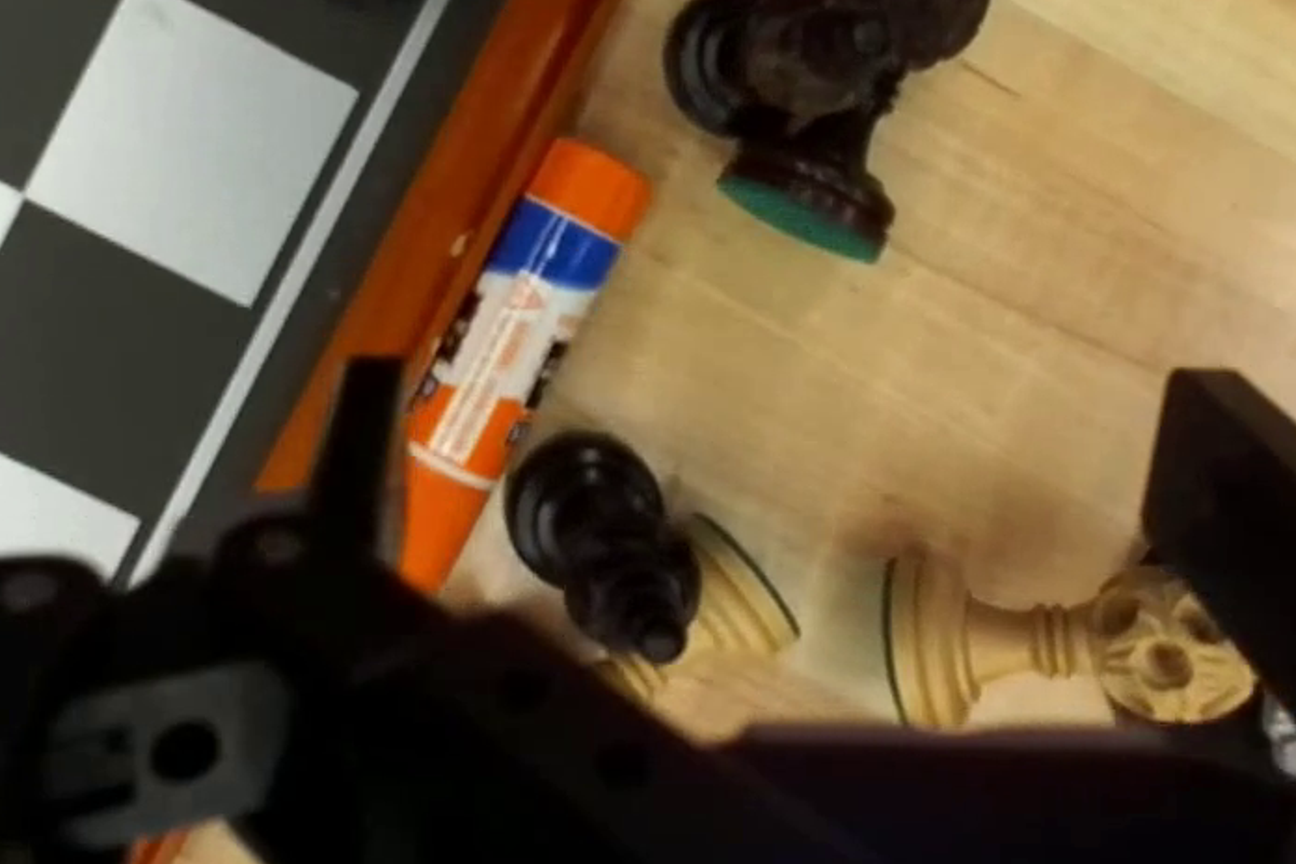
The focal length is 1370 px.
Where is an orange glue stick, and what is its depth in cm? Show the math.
Pixel: (516, 326)
Edges: (446, 332), (545, 384)
Span in the image = √((545 - 446)² + (384 - 332)²) = 112 px
True span ≈ 1.9 cm
Depth = focal length · true span / span in the image = 1370 · 1.9 / 112 = 23.2 cm
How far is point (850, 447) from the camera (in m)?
0.260
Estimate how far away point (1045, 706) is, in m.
0.267
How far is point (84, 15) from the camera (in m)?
0.217
